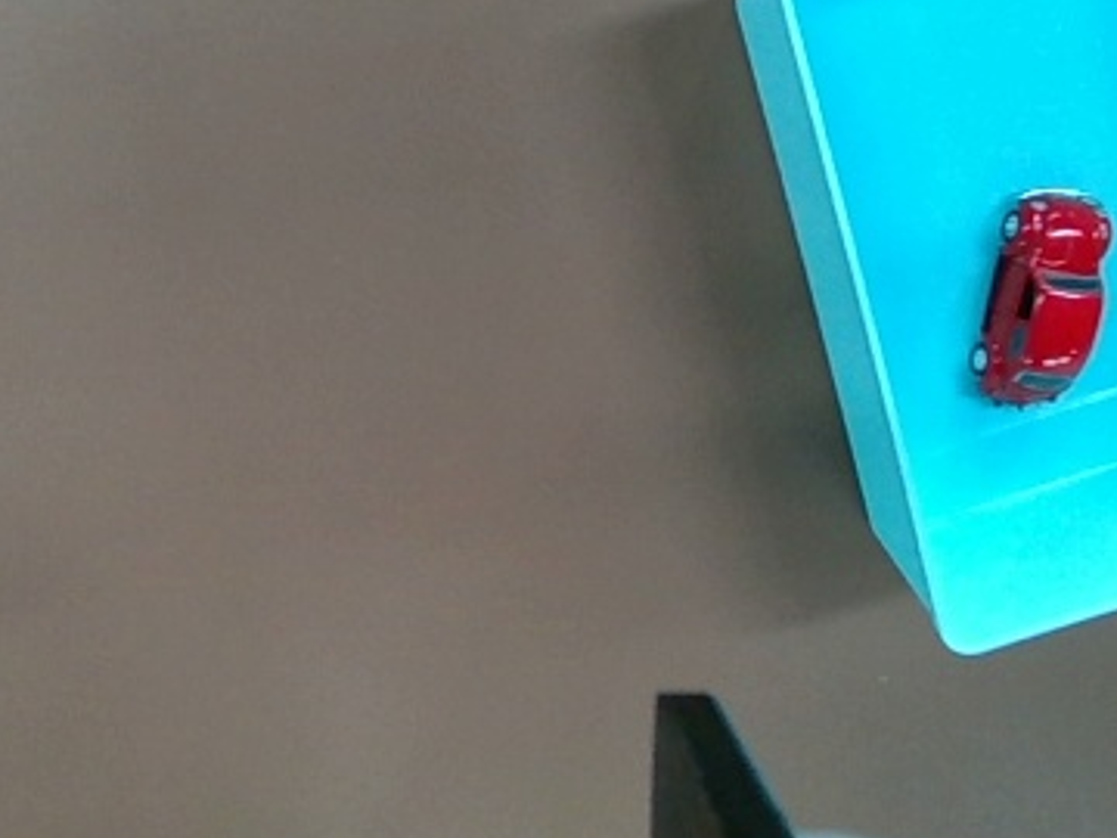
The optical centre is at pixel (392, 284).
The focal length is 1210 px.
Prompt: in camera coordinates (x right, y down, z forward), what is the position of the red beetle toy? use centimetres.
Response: (30.0, 0.7, 55.5)

